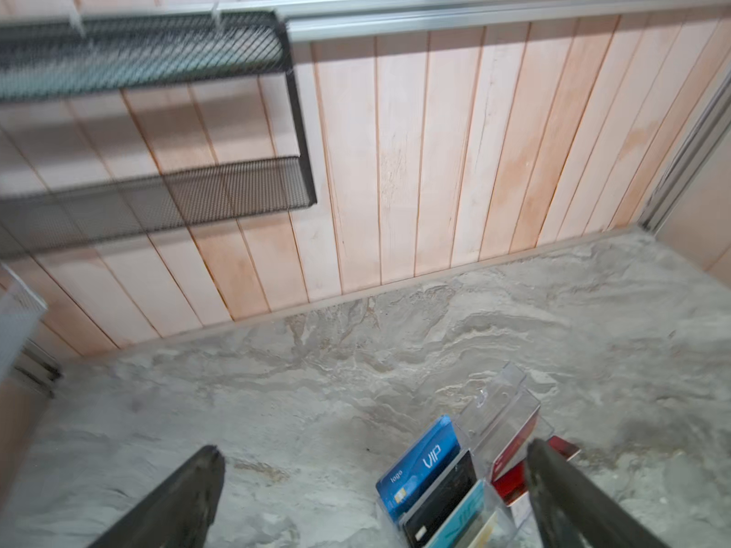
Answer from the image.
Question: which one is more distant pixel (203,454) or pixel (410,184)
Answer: pixel (410,184)

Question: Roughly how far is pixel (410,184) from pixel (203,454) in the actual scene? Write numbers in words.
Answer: four hundred sixty-two millimetres

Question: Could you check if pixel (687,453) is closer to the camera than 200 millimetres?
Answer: no

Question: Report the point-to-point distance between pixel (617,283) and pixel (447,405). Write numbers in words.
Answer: four hundred three millimetres

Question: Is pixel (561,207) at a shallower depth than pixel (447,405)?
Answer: no

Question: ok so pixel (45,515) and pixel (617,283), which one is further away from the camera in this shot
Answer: pixel (617,283)

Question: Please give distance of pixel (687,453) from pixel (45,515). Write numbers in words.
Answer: seven hundred fifty-six millimetres

